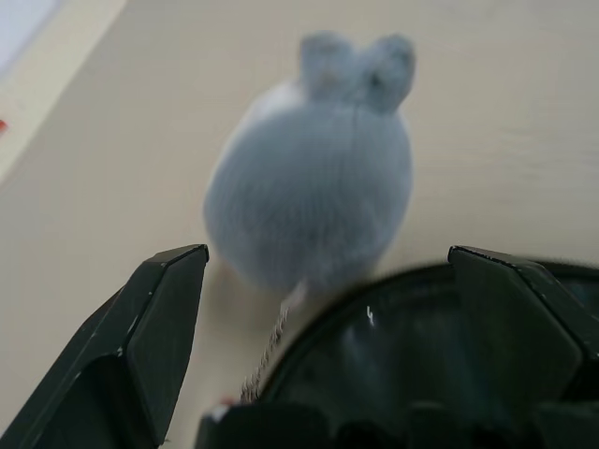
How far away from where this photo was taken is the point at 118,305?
2.67 inches

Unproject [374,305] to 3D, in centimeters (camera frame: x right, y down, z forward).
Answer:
(2.7, 2.9, 13.5)

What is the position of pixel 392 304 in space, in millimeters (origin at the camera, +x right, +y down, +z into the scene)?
(34, 29, 134)

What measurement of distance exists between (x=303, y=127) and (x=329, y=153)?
0.011 metres

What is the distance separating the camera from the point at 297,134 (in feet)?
0.358

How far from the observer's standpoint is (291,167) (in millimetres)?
109

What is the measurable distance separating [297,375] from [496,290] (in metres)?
0.077

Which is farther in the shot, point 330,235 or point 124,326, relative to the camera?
point 330,235

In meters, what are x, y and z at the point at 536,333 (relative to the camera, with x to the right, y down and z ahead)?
(0.045, 0.020, 0.069)

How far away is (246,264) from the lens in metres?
0.120

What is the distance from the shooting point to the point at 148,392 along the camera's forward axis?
6.4 centimetres

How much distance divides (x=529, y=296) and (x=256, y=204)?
0.245ft

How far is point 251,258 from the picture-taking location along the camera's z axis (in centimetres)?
11.8

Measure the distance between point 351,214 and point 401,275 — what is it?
0.039 m

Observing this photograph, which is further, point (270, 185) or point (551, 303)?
point (270, 185)

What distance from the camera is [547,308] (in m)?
0.067

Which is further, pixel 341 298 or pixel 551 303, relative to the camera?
pixel 341 298

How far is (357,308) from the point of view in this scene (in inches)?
5.31

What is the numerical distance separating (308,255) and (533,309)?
2.62 inches

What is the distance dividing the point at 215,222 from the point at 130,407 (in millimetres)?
66

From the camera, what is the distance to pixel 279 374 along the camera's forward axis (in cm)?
13.6
